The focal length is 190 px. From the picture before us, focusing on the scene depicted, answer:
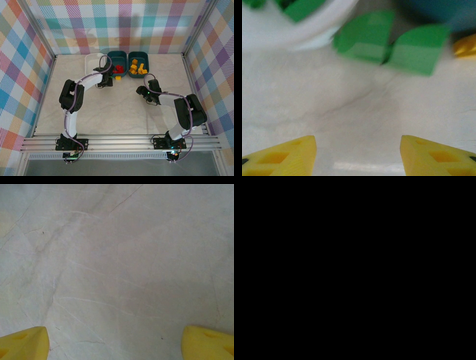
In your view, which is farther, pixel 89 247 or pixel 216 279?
pixel 89 247

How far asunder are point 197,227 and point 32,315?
0.15 meters

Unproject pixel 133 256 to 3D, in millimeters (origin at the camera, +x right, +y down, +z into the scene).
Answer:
(9, -9, 106)

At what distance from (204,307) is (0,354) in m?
0.09

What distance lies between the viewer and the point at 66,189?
0.13 m

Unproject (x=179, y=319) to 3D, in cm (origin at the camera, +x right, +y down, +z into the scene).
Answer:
(3.0, 2.3, 9.5)

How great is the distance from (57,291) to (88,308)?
0.03 metres

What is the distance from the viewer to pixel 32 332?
0.08 metres

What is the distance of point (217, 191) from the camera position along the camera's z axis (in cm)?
8.0

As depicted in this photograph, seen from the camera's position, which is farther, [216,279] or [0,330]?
[0,330]

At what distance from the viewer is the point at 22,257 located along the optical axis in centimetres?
17.1

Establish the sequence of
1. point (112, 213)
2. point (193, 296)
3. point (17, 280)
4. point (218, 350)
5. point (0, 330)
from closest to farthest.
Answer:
point (218, 350) → point (193, 296) → point (112, 213) → point (17, 280) → point (0, 330)

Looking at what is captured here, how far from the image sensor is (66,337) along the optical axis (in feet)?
0.48

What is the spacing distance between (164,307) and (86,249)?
2.42 inches

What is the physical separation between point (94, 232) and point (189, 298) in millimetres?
68

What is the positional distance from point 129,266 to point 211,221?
47mm

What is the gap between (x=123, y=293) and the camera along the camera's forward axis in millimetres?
113

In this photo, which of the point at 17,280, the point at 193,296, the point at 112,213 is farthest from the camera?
the point at 17,280

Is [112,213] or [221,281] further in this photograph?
[112,213]

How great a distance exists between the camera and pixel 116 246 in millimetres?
112

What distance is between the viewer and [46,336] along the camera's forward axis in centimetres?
9.2

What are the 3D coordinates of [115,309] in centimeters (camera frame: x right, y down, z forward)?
(-0.1, 2.3, 11.7)

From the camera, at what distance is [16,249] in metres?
0.18
